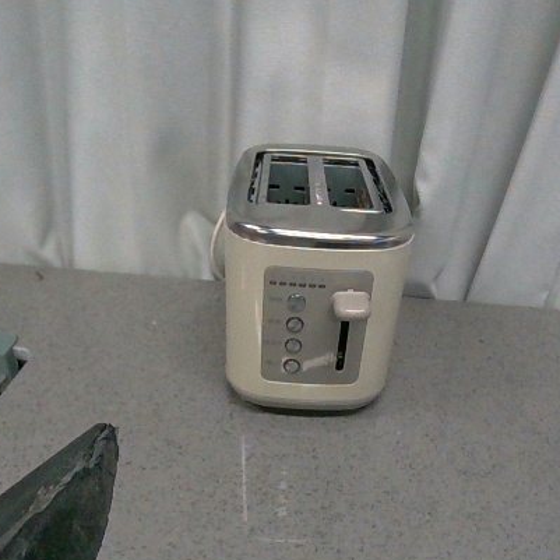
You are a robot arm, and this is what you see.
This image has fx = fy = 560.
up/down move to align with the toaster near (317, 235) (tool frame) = Down: 7.0 centimetres.
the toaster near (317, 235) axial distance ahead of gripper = 31.5 centimetres.
